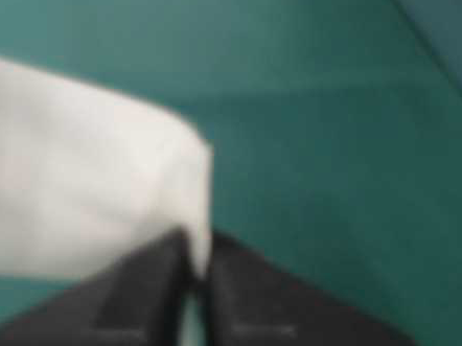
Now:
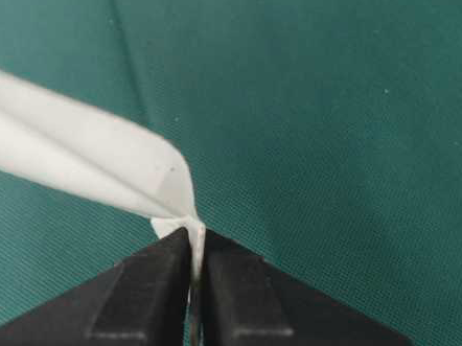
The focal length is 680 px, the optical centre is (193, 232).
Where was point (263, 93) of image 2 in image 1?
hidden
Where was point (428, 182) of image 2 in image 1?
out of view
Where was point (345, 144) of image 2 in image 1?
hidden
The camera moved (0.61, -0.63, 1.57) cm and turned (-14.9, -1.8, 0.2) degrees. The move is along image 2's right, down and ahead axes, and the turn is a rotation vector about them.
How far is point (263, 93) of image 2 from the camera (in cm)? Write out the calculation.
Same point in image 1: hidden, so can't triangulate
Estimated depth ≈ 28.1 cm
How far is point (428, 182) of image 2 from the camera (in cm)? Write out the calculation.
Same point in image 1: out of view, so can't triangulate
Estimated depth ≈ 26.6 cm
